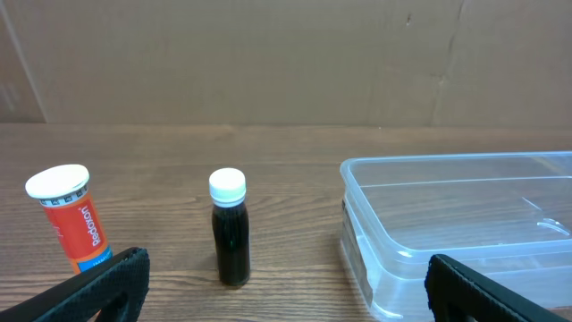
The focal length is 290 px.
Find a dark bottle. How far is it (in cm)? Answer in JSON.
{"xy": [227, 182], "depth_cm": 23.5}
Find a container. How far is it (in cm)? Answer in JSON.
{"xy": [474, 207], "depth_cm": 36.0}
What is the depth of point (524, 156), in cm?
33.2
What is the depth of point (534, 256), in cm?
20.6
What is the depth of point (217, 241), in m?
0.25
